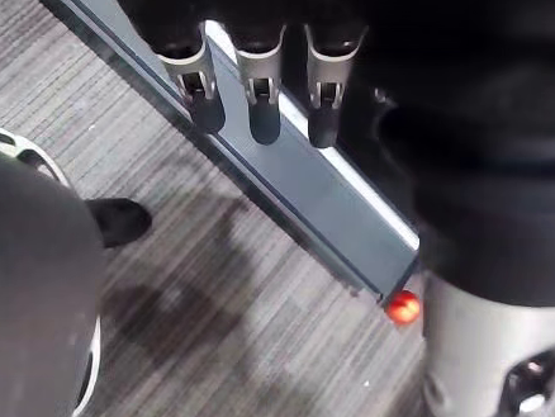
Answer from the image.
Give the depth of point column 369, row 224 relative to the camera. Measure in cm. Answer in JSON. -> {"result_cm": 53.1}
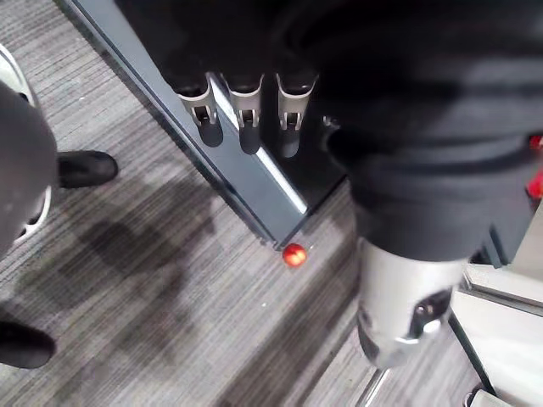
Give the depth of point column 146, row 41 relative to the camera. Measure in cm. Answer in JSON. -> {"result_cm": 7.7}
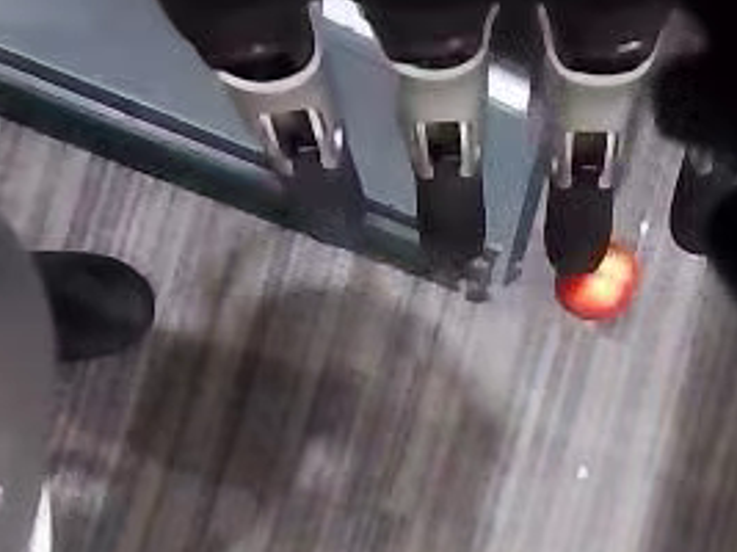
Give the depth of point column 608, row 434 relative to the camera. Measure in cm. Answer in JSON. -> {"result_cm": 63.5}
